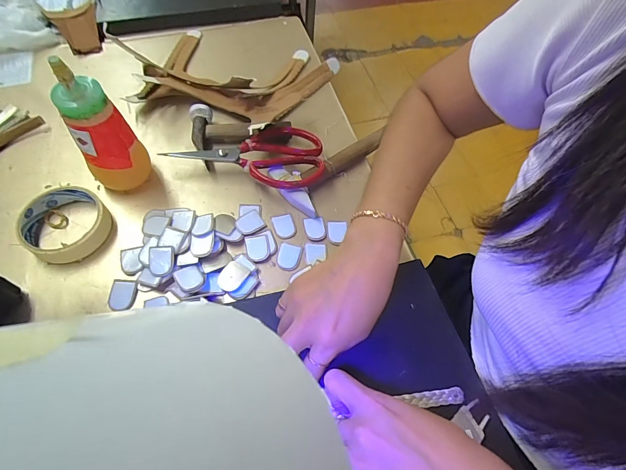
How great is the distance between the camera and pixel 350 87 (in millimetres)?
1587

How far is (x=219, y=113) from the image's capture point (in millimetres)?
506

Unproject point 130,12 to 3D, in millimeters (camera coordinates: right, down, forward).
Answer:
(-305, -372, 597)

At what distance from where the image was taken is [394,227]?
315 millimetres

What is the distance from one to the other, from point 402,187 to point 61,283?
14.43 inches

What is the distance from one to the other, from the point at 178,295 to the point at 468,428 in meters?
0.30

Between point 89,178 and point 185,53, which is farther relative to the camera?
point 185,53

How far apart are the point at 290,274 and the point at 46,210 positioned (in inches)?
11.39

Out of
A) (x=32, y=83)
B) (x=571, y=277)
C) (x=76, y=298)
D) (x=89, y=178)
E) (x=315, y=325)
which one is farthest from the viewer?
(x=32, y=83)

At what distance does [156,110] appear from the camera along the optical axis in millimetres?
505

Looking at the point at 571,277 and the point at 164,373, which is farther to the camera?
the point at 164,373

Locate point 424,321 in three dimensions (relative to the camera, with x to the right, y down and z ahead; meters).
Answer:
(0.113, 0.088, 0.365)

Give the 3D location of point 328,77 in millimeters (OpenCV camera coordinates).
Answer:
(24, -246, 559)

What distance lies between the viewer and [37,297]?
37.0 cm

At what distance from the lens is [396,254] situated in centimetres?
30.9

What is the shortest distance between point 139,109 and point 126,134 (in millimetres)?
120

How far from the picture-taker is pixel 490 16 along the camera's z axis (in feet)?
6.10

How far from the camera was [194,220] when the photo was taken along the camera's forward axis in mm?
407

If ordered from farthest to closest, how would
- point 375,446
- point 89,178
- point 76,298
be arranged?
point 89,178
point 76,298
point 375,446

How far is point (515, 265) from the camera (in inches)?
8.78

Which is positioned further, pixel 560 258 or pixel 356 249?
pixel 356 249

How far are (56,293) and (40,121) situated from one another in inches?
9.77

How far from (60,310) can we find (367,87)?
5.025ft
